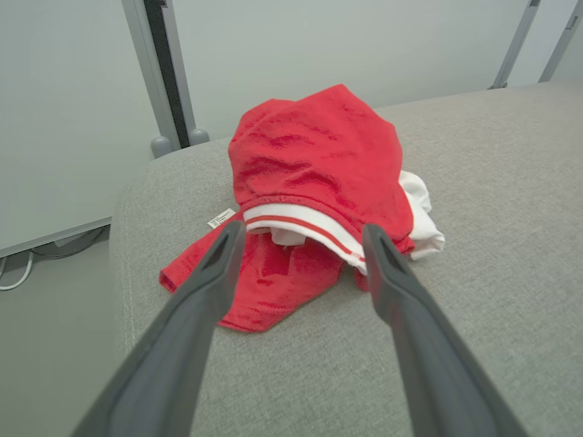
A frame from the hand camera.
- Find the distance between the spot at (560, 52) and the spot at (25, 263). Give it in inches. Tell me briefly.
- Going straight from the spot at (560, 52) to the spot at (25, 263) covers 59.7 inches.
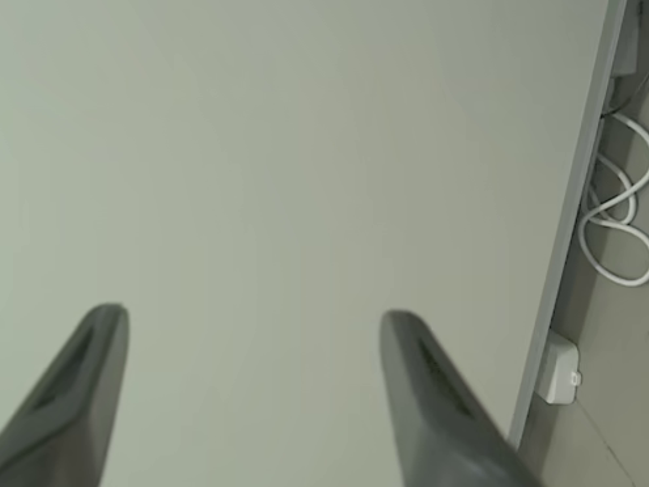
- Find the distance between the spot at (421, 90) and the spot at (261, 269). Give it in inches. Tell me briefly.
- Going straight from the spot at (421, 90) to the spot at (261, 269) covers 11.0 inches.
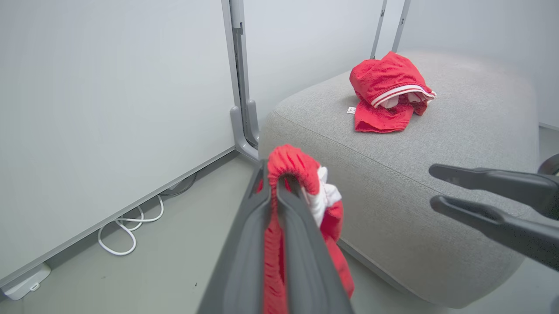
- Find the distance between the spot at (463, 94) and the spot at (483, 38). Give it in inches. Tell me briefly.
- Going straight from the spot at (463, 94) to the spot at (483, 38) covers 27.8 inches.
